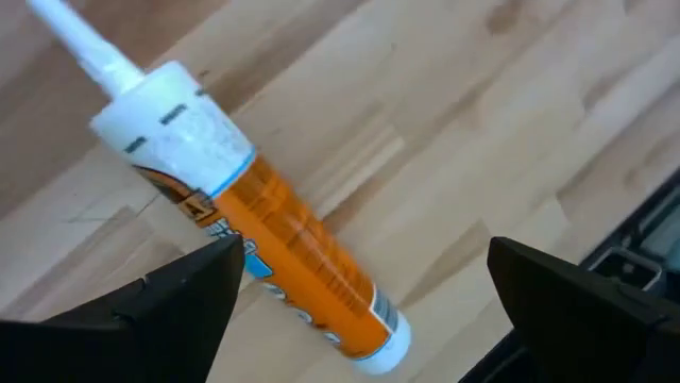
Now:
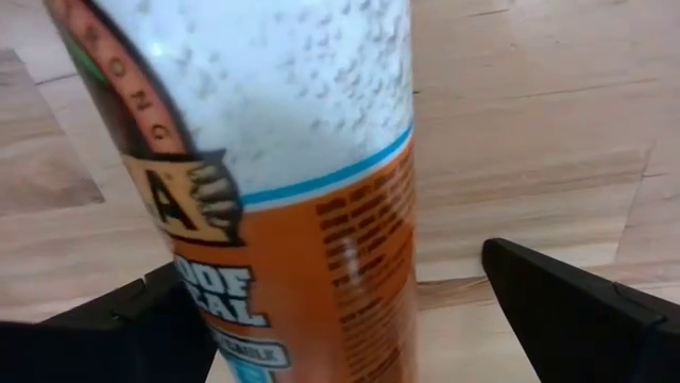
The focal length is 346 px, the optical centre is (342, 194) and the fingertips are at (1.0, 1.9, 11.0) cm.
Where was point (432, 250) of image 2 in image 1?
[318, 198]
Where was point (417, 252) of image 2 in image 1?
[305, 198]
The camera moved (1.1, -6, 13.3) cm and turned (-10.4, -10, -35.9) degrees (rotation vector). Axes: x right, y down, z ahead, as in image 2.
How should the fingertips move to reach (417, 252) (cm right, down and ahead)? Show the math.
In image 1: (305, 198)
Lens distortion: small
Without the rotation = (305, 198) rotated by (10.4, 10, 35.9) degrees = (386, 134)
Shift in y = 134 - 252 = -118 px
Pixels from centre = 134 - 194 = -60 px
Depth = (focal length · move down - pixels from centre · move ahead) / shift = (346 · (-6) - (-60) · 13.3) / (-118) = (-2076 - (-798)) / (-118) = -1278 / (-118) = 10.8 cm
Right of the camera = (x - centre x) · depth / focal length = (417 - 342) · 10.8 / 346 = 2.3 cm
Down from the camera = (y - centre y) · depth / focal length = (252 - 194) · 10.8 / 346 = 1.8 cm
From the fingertips = (right, down, depth) - fingertips = (2.3, 1.8, 10.8) - (1.0, 1.9, 11.0) = (1.3, -0.1, -0.2) cm
Between the fingers? yes
